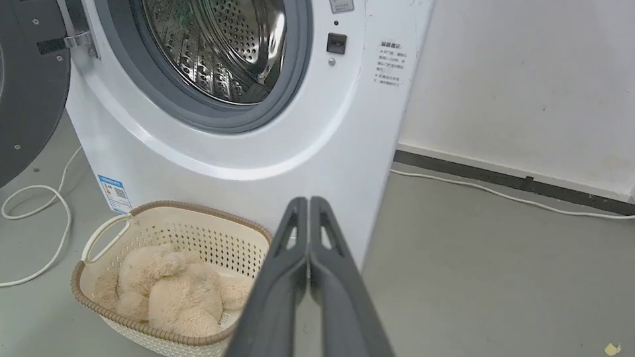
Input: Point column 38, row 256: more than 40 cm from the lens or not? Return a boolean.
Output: true
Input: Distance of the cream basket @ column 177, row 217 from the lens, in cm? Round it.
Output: about 63 cm
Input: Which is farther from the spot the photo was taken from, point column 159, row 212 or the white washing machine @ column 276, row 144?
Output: point column 159, row 212
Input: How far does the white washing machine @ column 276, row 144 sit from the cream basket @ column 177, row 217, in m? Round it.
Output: about 0.28 m
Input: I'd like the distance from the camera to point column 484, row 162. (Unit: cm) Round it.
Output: about 95 cm
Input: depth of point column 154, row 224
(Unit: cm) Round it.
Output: about 62 cm
